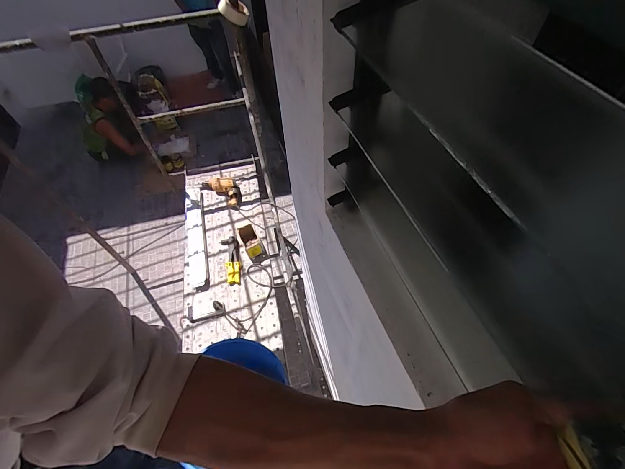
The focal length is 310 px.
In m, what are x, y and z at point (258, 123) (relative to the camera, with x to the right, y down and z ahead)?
(-0.313, -0.641, 1.808)

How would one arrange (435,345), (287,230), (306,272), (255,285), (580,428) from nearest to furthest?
(580,428) → (435,345) → (255,285) → (306,272) → (287,230)

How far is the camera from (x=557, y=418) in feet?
0.664

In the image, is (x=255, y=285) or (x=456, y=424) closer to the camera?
(x=456, y=424)

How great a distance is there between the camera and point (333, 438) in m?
0.231

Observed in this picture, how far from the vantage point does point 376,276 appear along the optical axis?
1.608ft

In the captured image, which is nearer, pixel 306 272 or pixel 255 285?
pixel 255 285

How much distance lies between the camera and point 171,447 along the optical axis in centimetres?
24.4

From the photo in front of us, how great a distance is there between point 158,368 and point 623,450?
307 millimetres

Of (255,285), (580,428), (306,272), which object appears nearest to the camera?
(580,428)

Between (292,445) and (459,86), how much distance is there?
1.396 ft

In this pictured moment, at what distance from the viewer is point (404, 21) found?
1.059ft

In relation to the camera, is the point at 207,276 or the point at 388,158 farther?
the point at 207,276

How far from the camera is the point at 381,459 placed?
0.220 m

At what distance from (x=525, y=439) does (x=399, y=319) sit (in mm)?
259

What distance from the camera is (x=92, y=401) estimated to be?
0.688 feet

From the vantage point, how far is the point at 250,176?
1931mm

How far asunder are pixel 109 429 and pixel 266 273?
1.304m

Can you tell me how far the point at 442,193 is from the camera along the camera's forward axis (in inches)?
18.83

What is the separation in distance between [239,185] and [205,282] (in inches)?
26.57

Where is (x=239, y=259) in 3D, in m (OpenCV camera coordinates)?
(-0.360, 0.123, 1.552)

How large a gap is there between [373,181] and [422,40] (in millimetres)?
199

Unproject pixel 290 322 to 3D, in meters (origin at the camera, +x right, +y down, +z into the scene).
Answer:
(-0.160, 0.635, 2.274)
